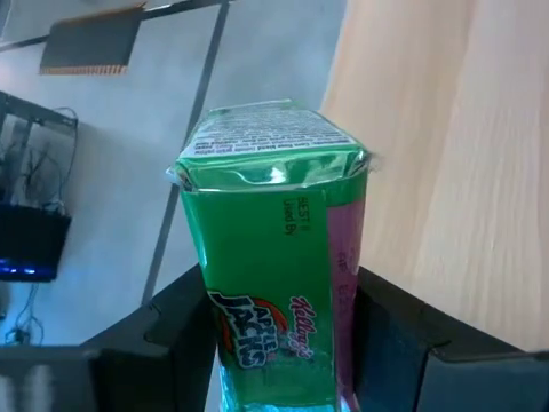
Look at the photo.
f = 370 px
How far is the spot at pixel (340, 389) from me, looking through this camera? 0.09 m
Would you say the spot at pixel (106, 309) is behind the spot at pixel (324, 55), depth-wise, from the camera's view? yes
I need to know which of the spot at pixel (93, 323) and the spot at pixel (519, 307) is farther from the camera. the spot at pixel (93, 323)
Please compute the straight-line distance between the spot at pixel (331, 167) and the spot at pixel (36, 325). 2.99 m
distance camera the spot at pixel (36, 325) 2.42 m
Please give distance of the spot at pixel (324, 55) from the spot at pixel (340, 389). 1.64 m
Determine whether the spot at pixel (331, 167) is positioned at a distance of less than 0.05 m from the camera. no
